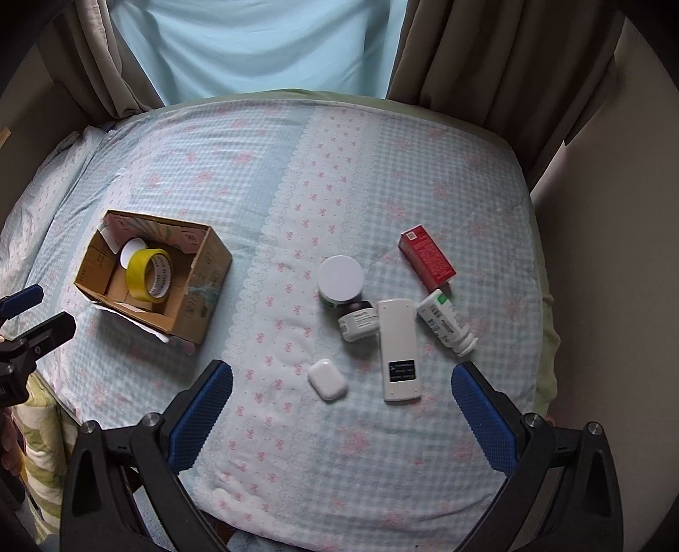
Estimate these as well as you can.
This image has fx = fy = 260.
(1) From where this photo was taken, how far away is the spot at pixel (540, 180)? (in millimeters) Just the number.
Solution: 644
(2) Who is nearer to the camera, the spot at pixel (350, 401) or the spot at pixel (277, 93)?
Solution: spot at pixel (350, 401)
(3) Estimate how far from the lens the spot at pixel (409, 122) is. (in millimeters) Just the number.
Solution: 561
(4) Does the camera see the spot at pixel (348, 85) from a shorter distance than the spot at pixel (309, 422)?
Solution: No
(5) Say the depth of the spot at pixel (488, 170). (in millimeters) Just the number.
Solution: 522
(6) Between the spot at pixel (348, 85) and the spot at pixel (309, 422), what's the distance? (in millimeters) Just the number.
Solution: 1074
